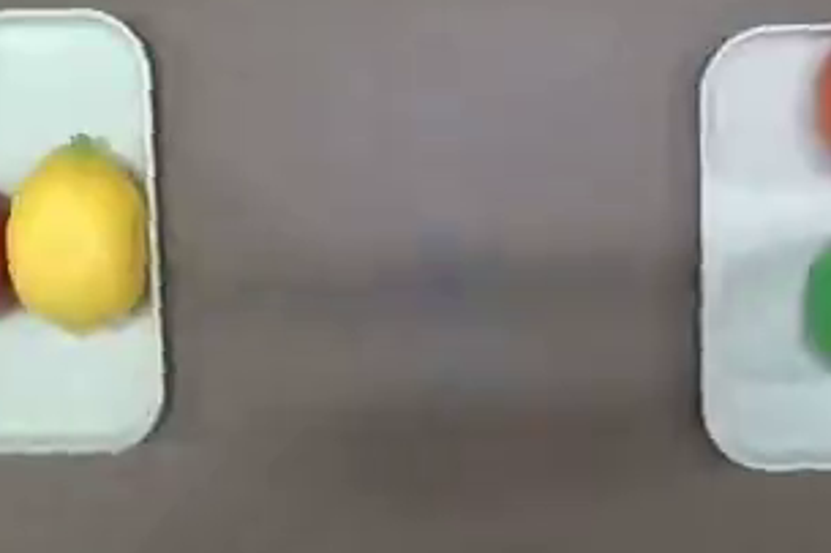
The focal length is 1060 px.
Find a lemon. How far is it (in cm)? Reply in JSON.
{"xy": [74, 230], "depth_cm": 46.8}
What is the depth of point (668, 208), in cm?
52.5
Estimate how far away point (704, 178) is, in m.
0.52
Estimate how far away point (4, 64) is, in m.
0.52
